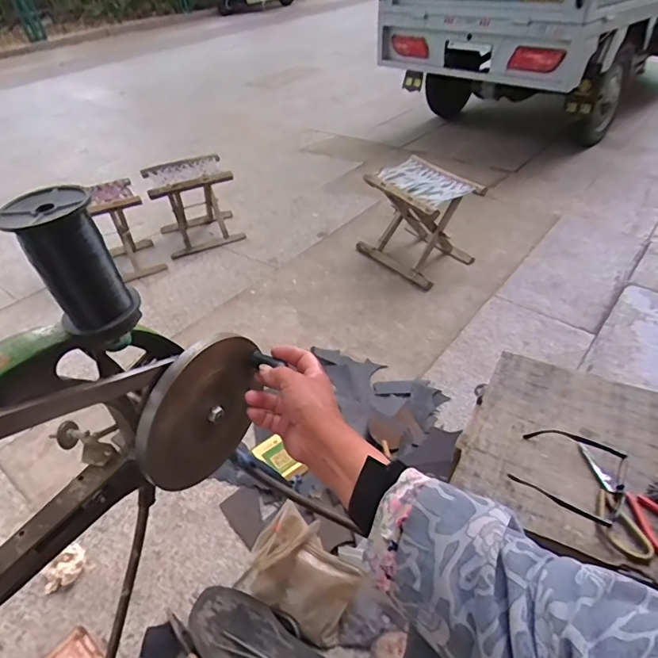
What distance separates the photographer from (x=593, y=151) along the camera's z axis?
1689mm

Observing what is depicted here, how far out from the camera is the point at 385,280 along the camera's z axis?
139.0cm

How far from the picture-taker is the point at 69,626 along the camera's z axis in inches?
30.99

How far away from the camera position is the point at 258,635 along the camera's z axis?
2.431 ft

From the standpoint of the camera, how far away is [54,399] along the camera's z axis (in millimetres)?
360

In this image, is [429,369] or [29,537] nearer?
[29,537]

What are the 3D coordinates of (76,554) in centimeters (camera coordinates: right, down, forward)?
(-44.6, 39.9, 84.2)

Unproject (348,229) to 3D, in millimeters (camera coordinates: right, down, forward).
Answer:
(64, -326, 1561)

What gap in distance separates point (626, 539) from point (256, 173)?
1.698 metres

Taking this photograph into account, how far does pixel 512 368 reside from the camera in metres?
0.846

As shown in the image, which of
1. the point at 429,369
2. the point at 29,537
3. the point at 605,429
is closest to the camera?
the point at 29,537

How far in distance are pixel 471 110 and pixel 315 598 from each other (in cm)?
178.7

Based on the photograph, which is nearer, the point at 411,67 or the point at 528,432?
the point at 528,432

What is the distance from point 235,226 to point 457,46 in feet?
3.177

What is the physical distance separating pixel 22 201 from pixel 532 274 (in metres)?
1.261

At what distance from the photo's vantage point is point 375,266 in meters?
1.426

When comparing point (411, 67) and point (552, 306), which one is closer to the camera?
point (552, 306)

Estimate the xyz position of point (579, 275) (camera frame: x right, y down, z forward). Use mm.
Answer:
(696, -149, 1326)

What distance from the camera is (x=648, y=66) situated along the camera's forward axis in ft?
5.411

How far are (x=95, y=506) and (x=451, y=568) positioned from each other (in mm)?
318

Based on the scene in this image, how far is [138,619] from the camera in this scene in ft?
2.597

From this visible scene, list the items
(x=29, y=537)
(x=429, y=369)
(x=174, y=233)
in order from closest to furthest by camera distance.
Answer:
1. (x=29, y=537)
2. (x=429, y=369)
3. (x=174, y=233)

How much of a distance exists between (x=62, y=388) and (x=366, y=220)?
135.2 centimetres
